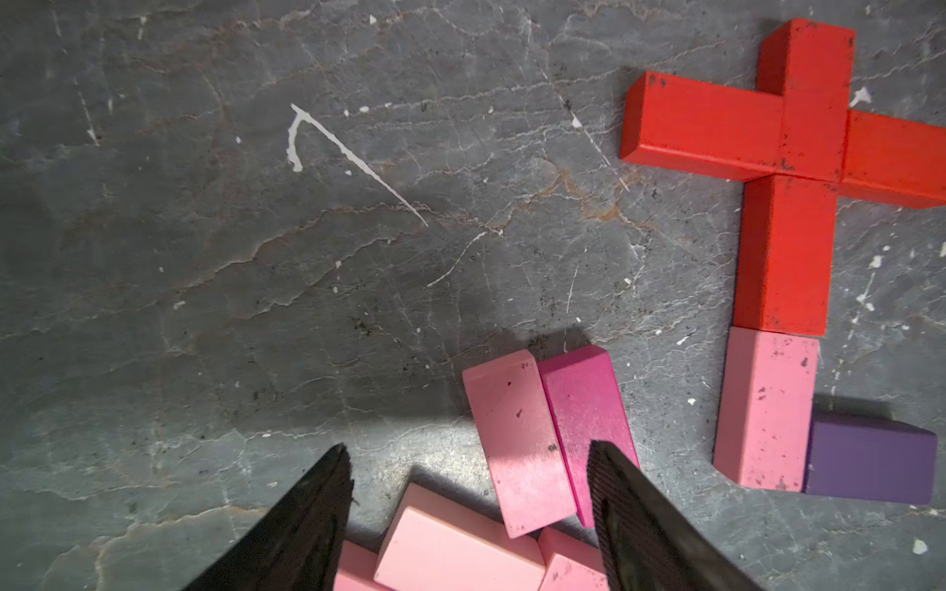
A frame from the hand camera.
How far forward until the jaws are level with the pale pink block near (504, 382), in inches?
1.3 inches
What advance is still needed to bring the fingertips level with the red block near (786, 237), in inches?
2.5 inches
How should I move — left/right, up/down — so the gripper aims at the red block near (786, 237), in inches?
5.0 inches to the right; 1.7 inches up
